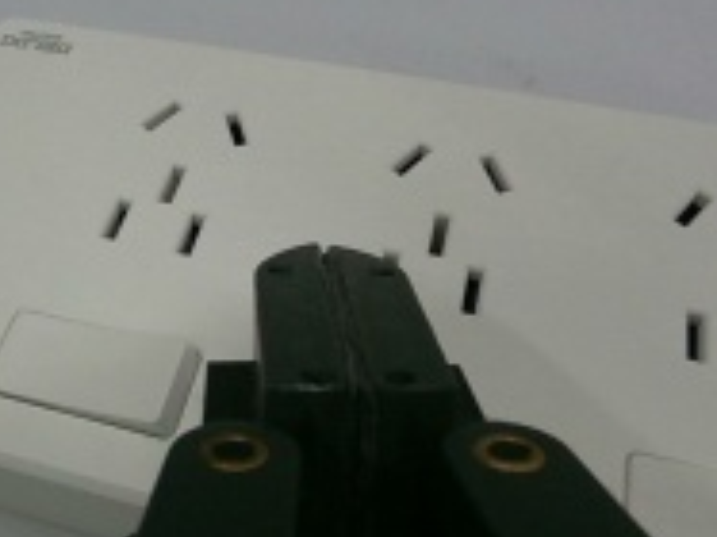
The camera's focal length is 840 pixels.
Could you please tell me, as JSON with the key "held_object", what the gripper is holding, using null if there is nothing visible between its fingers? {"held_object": null}
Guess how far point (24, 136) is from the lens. 0.140 m
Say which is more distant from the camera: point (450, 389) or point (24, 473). point (24, 473)
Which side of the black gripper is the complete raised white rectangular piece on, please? To the gripper's left
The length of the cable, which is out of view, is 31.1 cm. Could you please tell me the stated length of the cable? 31.1 cm
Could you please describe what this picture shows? A black two-fingered gripper with its jaws together is in front of a white panel with groups of dark socket slots and smooth raised rectangular pieces, with a plain greyish surface behind it.
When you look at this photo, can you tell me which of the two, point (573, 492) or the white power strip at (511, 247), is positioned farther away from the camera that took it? the white power strip at (511, 247)
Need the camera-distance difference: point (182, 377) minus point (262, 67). -0.035 m
